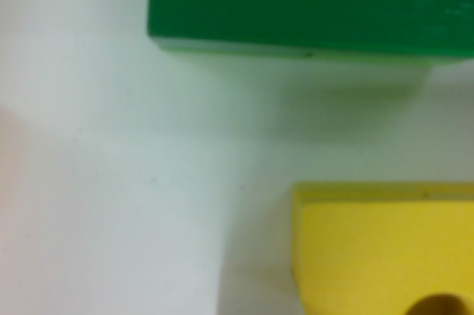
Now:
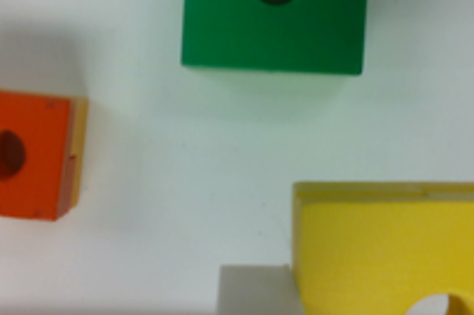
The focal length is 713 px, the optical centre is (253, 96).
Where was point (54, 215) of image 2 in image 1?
out of view
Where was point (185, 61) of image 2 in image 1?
[154, 31]
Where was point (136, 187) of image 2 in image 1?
[69, 255]
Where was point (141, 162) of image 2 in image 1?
[78, 210]
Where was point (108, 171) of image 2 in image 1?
[20, 226]
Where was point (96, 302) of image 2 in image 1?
out of view
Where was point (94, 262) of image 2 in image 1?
out of view
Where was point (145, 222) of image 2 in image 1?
out of view
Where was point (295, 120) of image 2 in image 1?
[343, 138]
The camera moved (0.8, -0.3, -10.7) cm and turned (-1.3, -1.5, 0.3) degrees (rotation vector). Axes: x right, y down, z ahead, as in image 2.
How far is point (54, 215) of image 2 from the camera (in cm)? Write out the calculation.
Match in image 1: out of view, so can't triangulate
Estimated depth ≈ 23.0 cm
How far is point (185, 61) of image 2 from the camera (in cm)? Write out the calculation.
Match in image 1: (154, 31)
Lens distortion: small
Without the rotation = (154, 31) rotated by (1.3, 1.5, -0.3) degrees = (172, 15)
Shift in y = 15 − 61 = -46 px
Pixels from centre = 15 − 96 = -81 px
Depth = (focal length × move down − pixels from centre × move ahead) / shift = (713 × (-0.3) − (-81) × (-10.7)) / (-46) = (-213.9 − 866.7) / (-46) = -1080.6 / (-46) = 23.5 cm
